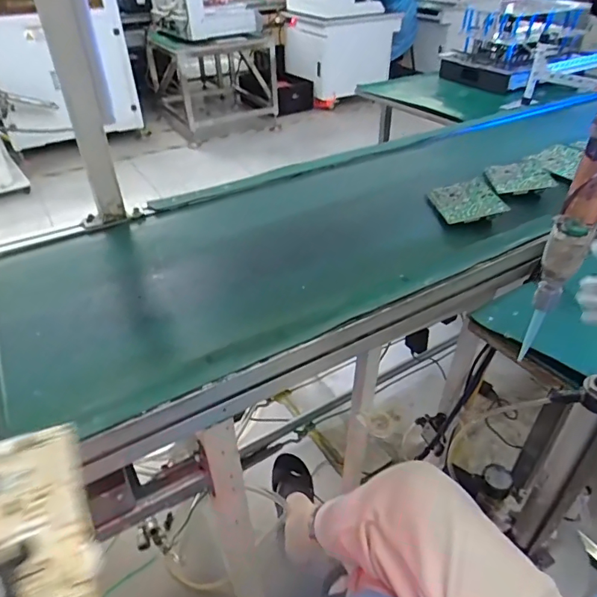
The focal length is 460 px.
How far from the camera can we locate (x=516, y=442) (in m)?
1.354

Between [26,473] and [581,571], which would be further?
[581,571]

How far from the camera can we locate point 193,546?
1.058 m

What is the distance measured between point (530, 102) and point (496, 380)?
836 mm

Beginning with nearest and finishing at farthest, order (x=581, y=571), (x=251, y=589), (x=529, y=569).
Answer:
(x=529, y=569), (x=251, y=589), (x=581, y=571)

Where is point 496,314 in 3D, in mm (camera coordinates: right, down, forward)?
(281, 23, 655)

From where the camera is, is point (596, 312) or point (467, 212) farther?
point (467, 212)

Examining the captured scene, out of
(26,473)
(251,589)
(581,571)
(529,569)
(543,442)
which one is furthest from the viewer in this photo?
(581,571)

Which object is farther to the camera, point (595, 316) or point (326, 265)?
point (326, 265)

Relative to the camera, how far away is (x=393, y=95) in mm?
1633

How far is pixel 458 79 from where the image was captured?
1.656 meters

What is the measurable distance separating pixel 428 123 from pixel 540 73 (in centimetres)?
33.6

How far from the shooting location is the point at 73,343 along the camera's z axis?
56.3 centimetres

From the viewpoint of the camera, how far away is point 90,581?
27.8cm

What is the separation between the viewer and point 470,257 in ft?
2.235

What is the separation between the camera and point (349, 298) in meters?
0.607

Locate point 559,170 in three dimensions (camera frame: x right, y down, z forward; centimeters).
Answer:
(53.4, -26.2, 94.5)

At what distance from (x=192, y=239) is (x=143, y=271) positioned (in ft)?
0.328

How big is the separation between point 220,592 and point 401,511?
659mm

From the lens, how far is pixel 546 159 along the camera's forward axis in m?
0.975

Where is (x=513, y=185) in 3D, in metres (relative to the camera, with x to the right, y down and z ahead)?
(0.397, -0.208, 0.854)

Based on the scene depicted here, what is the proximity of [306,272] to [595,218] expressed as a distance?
1.284 feet

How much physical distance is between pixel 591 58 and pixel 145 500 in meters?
1.633
